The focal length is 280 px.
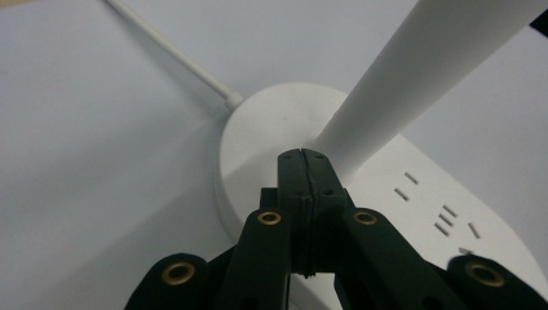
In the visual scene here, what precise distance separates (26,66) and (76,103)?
0.04 metres

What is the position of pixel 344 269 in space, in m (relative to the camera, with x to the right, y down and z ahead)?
(0.019, 0.030, 0.072)

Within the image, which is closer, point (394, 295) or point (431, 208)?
point (394, 295)

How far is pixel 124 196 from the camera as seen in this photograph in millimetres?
132

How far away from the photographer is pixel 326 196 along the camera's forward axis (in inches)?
2.93

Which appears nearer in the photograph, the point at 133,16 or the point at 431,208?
the point at 431,208

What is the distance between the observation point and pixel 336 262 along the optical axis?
77mm

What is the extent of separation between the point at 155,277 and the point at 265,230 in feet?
0.08

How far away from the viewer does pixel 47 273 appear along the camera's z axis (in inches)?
4.36

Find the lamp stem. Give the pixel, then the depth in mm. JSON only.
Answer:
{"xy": [414, 78], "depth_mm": 73}

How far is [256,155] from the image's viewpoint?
0.13m

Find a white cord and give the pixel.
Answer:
(171,52)

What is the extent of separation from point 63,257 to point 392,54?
14.3 centimetres

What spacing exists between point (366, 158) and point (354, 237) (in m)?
0.04

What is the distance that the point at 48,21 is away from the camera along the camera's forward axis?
168mm

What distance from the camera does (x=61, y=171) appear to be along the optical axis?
0.426 ft

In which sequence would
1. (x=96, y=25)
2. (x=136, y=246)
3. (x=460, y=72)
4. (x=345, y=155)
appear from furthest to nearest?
(x=96, y=25) → (x=136, y=246) → (x=345, y=155) → (x=460, y=72)

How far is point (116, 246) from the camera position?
12.1cm

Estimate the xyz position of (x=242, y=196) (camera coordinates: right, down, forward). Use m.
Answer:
(-0.012, 0.017, 0.115)
